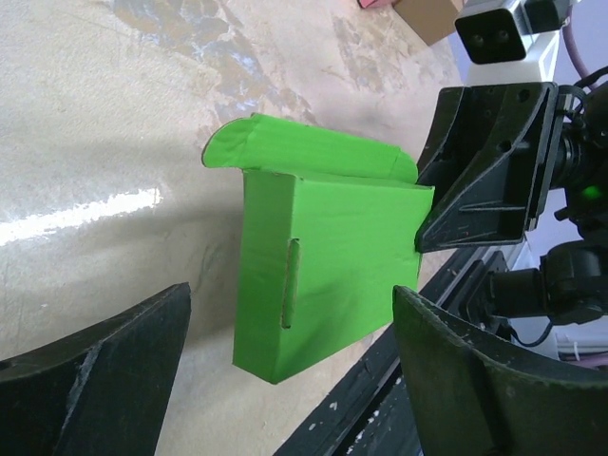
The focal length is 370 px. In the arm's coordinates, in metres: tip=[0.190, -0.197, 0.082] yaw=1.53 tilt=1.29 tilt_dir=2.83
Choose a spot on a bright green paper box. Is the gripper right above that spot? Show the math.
Bright green paper box: pixel (336, 208)
Spot straight below the gripper: (289, 292)
Error right in the image: about 0.007 m
Error up in the image: about 0.032 m
Image right, in the arm's axes = (cos(yaw), sin(yaw)) = (cos(1.53), sin(1.53)) = (0.041, 0.999)
Image up, in the arm's axes = (-sin(yaw), cos(yaw)) = (-0.999, 0.041)
Move = error right * image right + error up * image up = 0.007 * (0.041, 0.999) + 0.032 * (-0.999, 0.041) = (-0.032, 0.008) m
Goal = tip + move = (0.190, -0.197) + (-0.032, 0.008) = (0.158, -0.189) m
Length of the move = sqrt((-0.032)^2 + 0.008^2) = 0.033 m
Lined up (within 0.02 m)? 0.033 >= 0.02, so no
